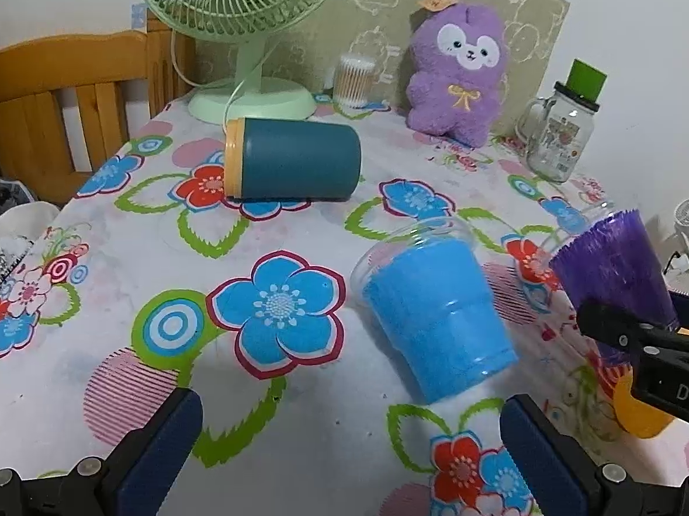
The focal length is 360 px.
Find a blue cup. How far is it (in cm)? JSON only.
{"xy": [439, 313], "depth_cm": 16.6}
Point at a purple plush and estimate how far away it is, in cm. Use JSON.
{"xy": [456, 68], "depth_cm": 39.1}
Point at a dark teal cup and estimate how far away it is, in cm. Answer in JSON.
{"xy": [293, 161], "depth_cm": 25.9}
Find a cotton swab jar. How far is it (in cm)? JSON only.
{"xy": [354, 79], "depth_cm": 45.3}
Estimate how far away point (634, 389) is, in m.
0.099
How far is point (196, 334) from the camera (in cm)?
19.3
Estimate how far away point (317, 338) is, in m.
0.207
